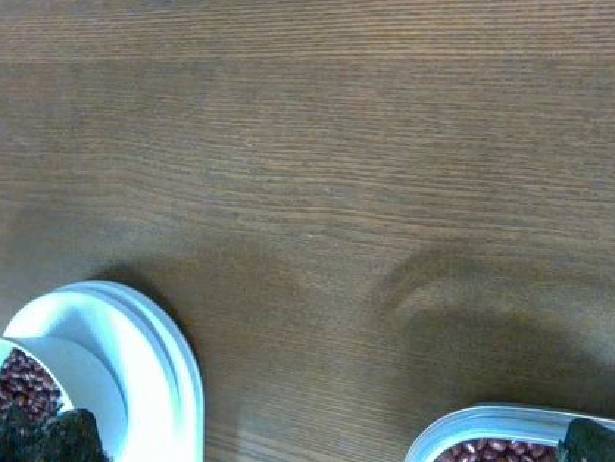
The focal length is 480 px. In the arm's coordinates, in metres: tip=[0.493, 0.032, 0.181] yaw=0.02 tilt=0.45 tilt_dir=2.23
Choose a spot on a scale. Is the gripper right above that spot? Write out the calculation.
Scale: pixel (96, 314)
Where the gripper would land: (427, 304)
Offset right in the image: about -0.199 m
Offset up in the image: about -0.011 m
Image right, in the arm's axes = (cos(yaw), sin(yaw)) = (cos(0.02), sin(0.02)) = (1.000, 0.020)
Image up, in the arm's axes = (-sin(yaw), cos(yaw)) = (-0.020, 1.000)
Move = offset right * image right + offset up * image up = -0.199 * (1.000, 0.020) + (-0.011) * (-0.020, 1.000) = (-0.199, -0.015) m
New position = tip + move = (0.493, 0.032) + (-0.199, -0.015) = (0.294, 0.017) m
Length of the move = sqrt((-0.199)^2 + (-0.015)^2) = 0.200 m
Lined up (within 0.02 m)? 0.200 >= 0.02, so no
